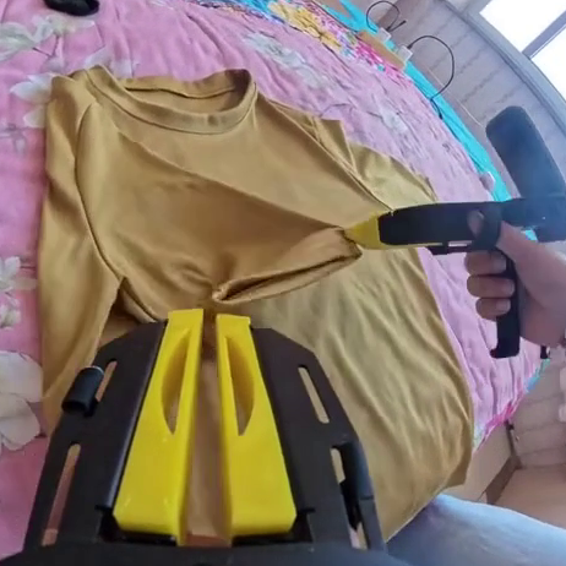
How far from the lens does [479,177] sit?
1.056 m

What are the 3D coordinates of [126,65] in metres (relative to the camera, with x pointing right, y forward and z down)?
(-0.206, 0.402, -0.316)

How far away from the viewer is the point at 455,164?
95.2cm

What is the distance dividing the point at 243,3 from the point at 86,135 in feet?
2.494

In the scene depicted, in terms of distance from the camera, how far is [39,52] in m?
0.328

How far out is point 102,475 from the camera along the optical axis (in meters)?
0.058

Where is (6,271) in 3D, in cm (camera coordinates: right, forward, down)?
(-21.3, 21.1, -1.3)

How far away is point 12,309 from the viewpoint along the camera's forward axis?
20.2cm

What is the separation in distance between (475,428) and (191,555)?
59.7 centimetres

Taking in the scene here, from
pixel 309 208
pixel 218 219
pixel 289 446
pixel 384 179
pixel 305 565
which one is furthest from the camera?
pixel 384 179

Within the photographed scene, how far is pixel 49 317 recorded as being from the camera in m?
0.211

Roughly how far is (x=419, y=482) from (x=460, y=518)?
22.9 centimetres

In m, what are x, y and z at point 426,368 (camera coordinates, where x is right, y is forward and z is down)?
(0.196, 0.437, 0.109)

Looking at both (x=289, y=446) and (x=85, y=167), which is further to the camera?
(x=85, y=167)

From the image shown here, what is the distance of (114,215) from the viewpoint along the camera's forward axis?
0.942ft

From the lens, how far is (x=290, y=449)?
7.4cm

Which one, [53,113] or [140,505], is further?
[53,113]

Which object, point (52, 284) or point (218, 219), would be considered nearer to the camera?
point (52, 284)

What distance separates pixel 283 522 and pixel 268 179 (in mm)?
423

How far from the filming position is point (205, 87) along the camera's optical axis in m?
0.458

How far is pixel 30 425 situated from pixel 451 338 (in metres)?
0.551

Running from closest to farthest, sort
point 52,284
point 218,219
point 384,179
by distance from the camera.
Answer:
point 52,284 → point 218,219 → point 384,179

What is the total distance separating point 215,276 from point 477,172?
43.95 inches
